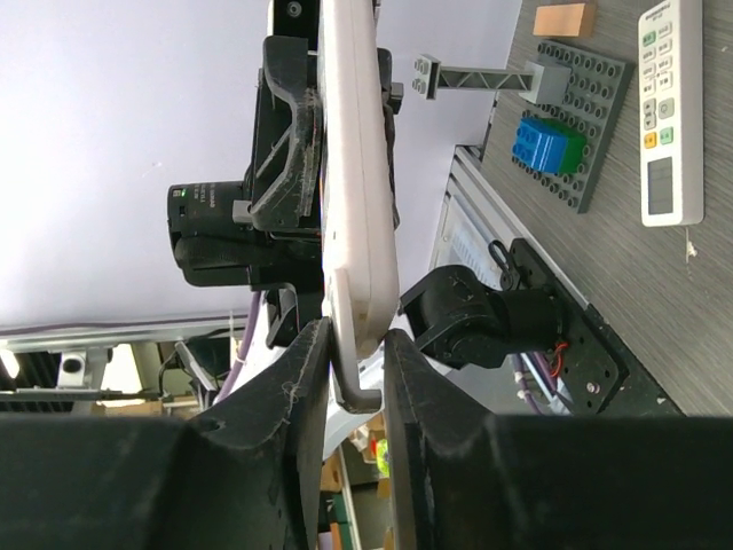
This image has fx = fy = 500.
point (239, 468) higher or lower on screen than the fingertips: lower
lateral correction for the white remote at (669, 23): right
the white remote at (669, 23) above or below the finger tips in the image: above
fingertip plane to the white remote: 25.2 centimeters
